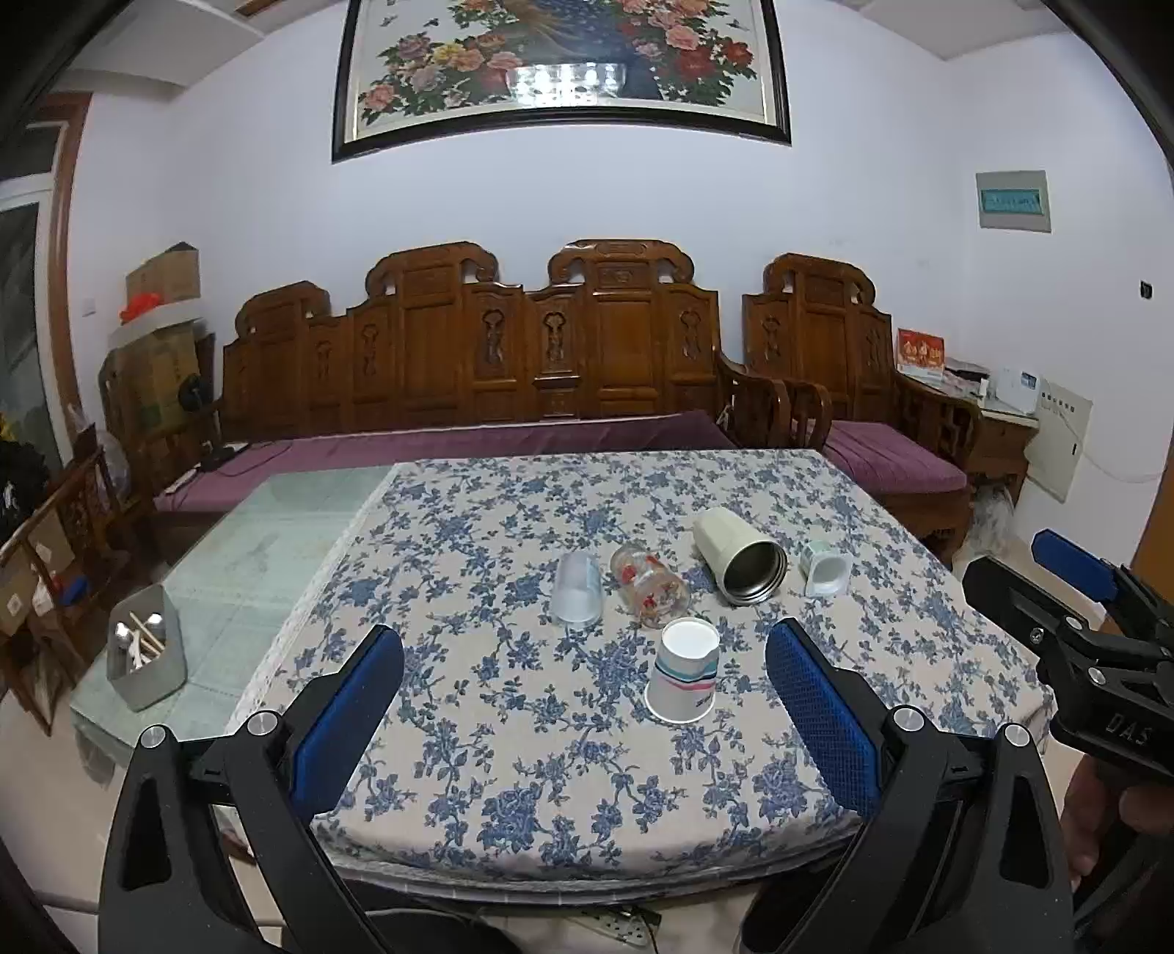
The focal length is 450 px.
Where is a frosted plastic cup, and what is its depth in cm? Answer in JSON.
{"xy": [577, 589], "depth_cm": 49.2}
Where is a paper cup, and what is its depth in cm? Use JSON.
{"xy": [684, 672], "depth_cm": 35.9}
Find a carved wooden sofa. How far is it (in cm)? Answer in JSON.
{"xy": [469, 366], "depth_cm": 154.2}
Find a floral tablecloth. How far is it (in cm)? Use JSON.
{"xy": [513, 770], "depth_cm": 34.2}
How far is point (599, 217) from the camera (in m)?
1.401
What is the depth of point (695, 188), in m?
1.347
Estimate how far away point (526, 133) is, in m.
1.245
